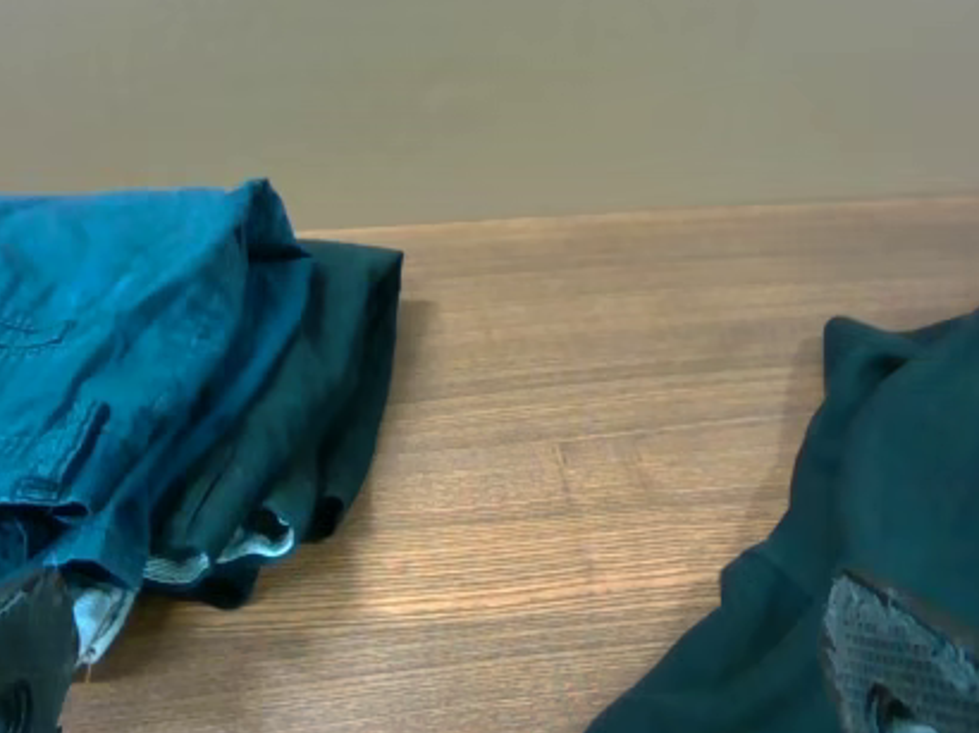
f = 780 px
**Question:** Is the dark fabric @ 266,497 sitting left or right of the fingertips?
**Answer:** left

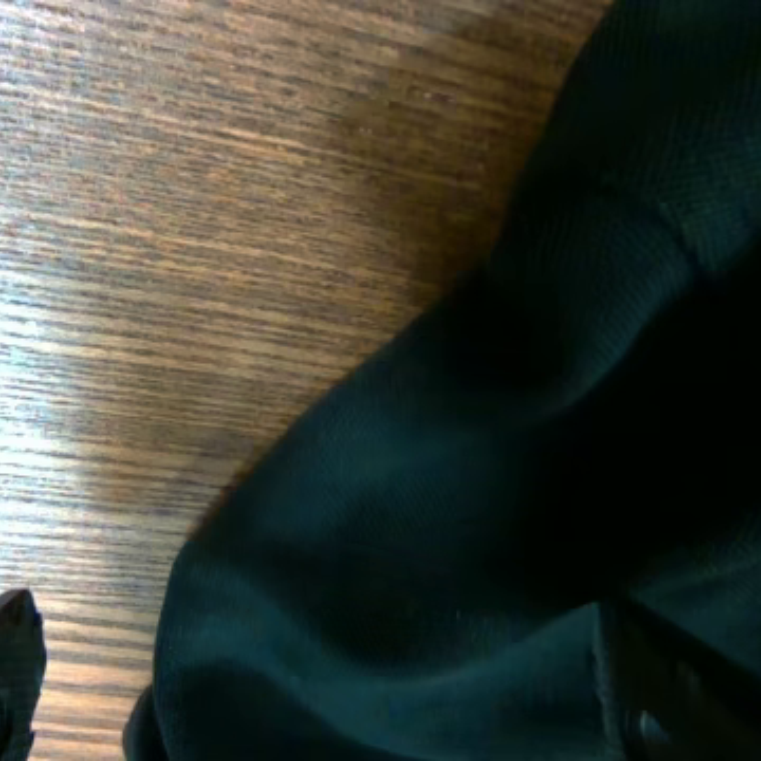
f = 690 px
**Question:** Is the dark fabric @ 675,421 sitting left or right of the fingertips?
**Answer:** right

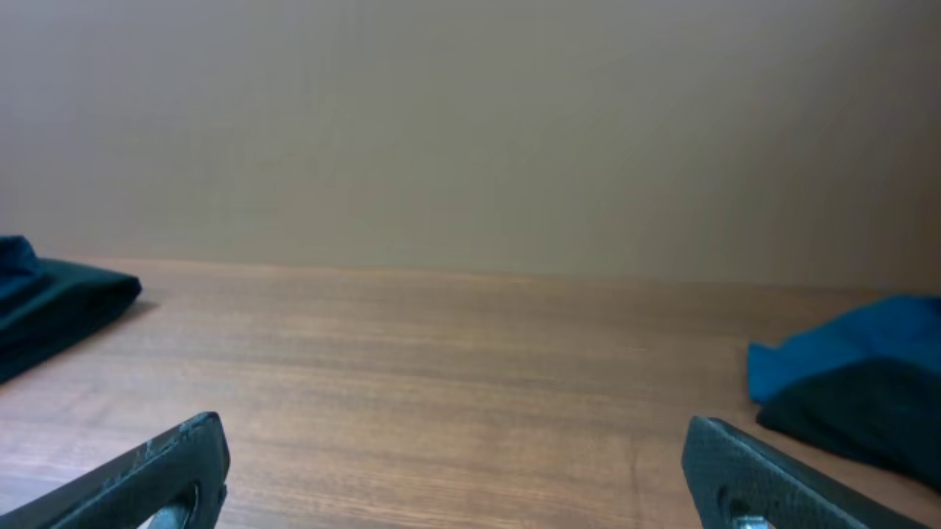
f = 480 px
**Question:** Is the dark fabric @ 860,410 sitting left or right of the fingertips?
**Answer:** right

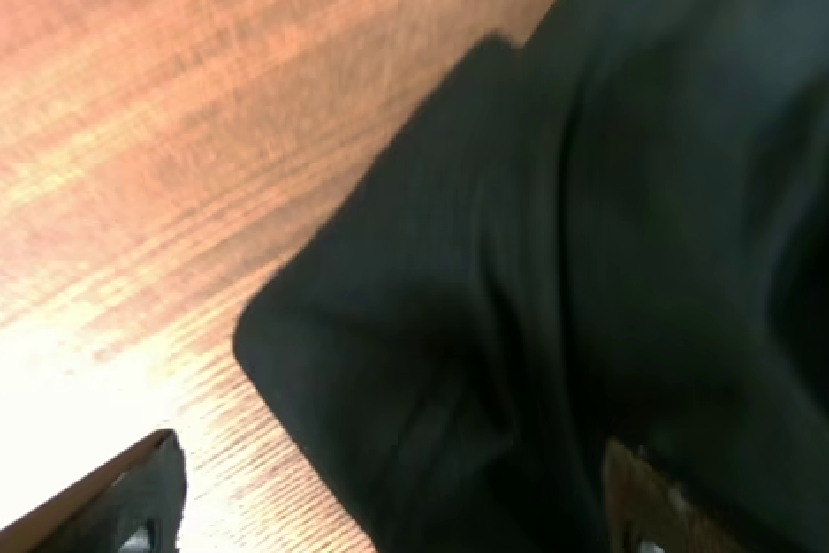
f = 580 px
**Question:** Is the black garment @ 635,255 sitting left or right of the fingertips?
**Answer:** right

